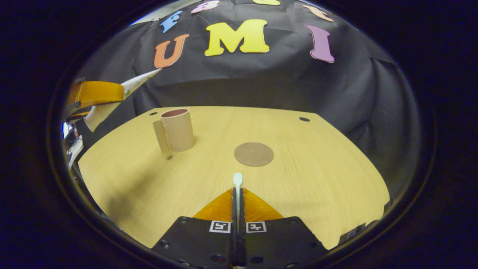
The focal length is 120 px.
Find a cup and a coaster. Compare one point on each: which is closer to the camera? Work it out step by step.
Cup: pixel (173, 128), depth ~ 22.6 cm
Coaster: pixel (253, 152), depth ~ 26.5 cm
Compare the depths: 22.6 < 26.5
Answer: cup
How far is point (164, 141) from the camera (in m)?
0.20
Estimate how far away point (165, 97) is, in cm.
64.1
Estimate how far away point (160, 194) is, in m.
0.15
